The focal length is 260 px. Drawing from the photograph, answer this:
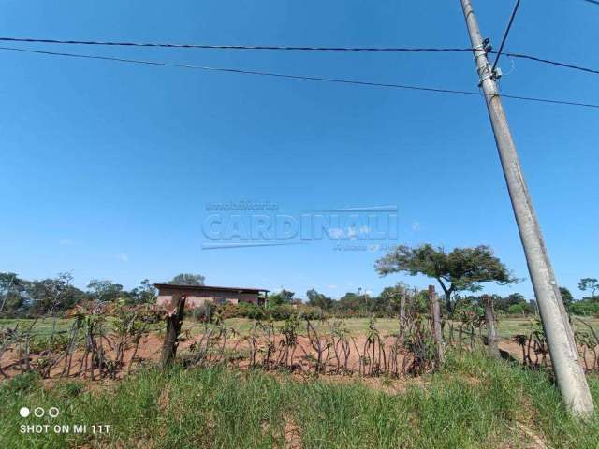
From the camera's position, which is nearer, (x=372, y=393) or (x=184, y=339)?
(x=372, y=393)

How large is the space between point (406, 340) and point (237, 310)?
1596 centimetres

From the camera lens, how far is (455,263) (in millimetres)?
23969

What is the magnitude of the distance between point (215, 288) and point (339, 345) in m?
23.5

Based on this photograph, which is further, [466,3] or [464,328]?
[464,328]

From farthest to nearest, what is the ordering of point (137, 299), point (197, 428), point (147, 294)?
point (137, 299) > point (147, 294) > point (197, 428)

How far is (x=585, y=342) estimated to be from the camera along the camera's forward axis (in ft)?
15.4

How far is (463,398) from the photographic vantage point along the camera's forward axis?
3.08m

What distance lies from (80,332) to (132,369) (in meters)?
1.29

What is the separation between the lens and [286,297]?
30.5 metres

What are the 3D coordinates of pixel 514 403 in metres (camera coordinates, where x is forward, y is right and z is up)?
(3.07, 2.53, -2.11)

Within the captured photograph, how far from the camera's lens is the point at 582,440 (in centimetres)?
237

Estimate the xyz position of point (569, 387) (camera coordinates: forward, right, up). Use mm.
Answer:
(2932, 3036, -1836)

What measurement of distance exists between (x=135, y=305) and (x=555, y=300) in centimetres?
700

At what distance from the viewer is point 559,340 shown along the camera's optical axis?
3.04 m

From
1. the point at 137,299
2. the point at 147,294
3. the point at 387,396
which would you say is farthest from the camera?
the point at 137,299

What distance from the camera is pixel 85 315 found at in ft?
14.5

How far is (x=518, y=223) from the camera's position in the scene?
3.50m

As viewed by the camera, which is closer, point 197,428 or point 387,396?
point 197,428

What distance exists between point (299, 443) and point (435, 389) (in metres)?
1.94

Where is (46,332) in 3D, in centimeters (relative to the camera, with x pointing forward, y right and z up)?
(749, -727, -310)

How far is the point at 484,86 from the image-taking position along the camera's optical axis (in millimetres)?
4090

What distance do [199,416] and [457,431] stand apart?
256 cm
